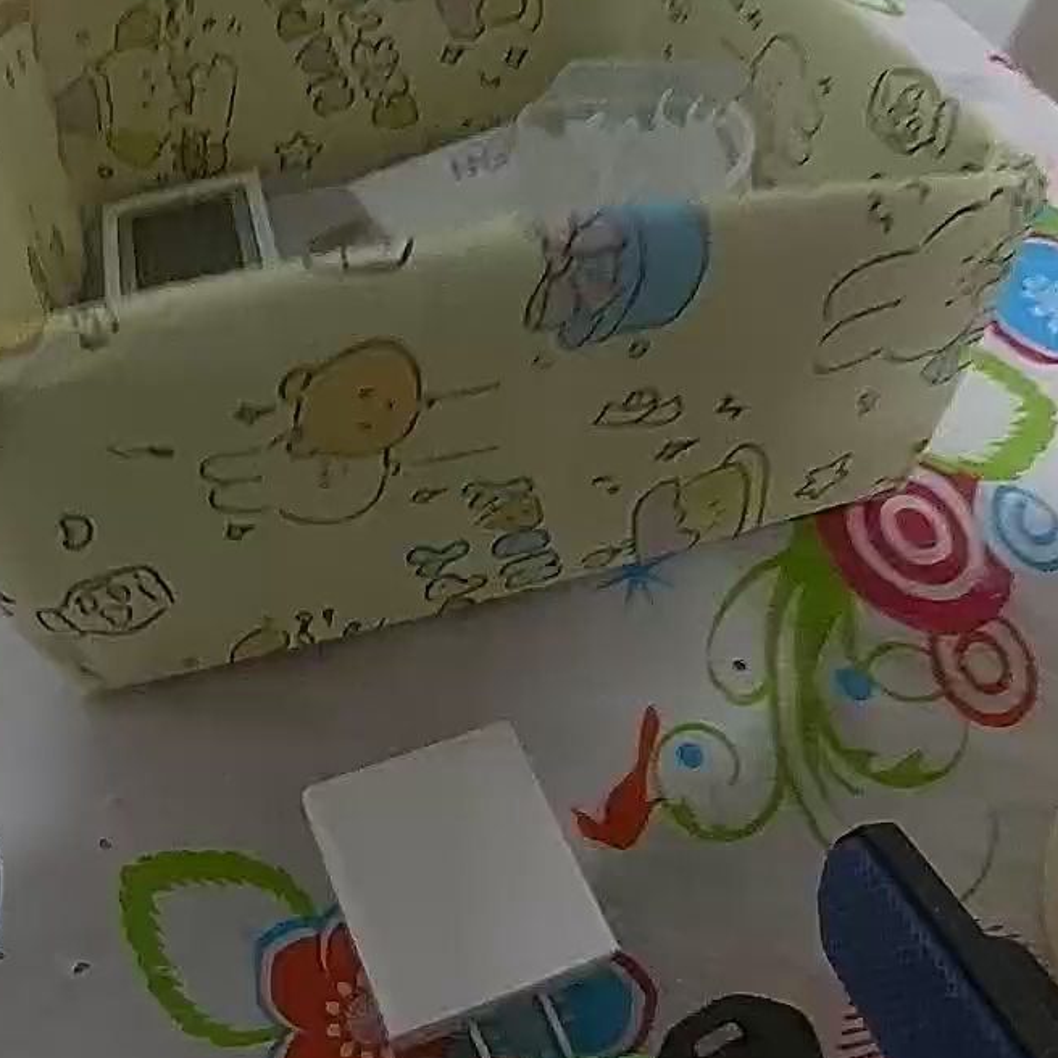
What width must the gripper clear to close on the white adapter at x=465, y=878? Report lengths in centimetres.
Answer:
3.9 cm
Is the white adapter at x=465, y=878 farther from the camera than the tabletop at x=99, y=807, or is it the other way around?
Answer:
the tabletop
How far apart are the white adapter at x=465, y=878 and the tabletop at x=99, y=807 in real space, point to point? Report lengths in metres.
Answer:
0.077 m
